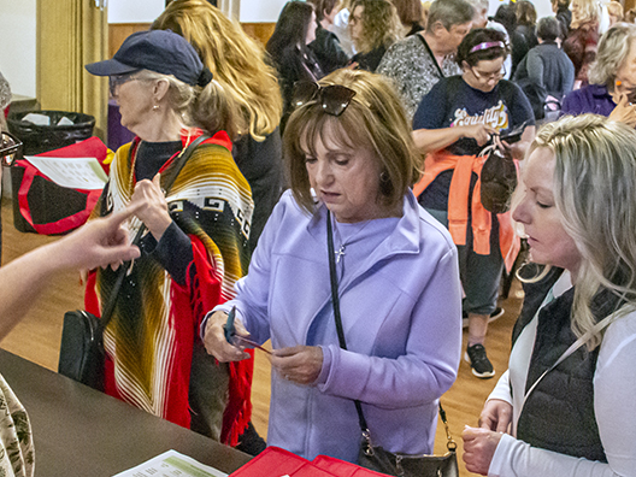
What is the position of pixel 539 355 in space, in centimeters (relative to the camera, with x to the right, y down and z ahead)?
(38, 20, 143)

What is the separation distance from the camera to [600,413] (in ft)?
4.34

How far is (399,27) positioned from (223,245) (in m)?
3.93

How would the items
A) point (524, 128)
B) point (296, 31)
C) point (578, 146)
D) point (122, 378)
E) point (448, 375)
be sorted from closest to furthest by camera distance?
point (578, 146) → point (448, 375) → point (122, 378) → point (524, 128) → point (296, 31)

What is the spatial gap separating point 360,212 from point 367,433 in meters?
0.47

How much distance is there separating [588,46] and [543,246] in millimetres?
6016

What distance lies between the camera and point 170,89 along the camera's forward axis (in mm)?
2358

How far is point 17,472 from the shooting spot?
3.51ft

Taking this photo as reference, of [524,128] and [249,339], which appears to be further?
[524,128]

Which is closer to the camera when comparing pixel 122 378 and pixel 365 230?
pixel 365 230

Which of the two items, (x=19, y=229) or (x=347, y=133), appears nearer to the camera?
(x=347, y=133)

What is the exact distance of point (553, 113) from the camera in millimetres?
5989

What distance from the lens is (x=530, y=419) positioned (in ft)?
4.66

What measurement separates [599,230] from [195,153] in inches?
50.0

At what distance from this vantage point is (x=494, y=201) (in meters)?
3.67

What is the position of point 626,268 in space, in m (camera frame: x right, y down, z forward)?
(0.52, 0.05, 1.38)

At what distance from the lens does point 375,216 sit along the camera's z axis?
1806 millimetres

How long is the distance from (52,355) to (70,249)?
2.57 meters

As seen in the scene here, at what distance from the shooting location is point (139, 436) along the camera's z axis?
1707 mm

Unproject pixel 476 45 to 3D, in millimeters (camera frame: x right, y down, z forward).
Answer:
(678, -827, 3511)

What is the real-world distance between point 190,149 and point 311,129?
64 centimetres

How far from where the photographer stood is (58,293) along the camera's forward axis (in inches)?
189

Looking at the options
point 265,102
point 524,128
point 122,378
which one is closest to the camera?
point 122,378
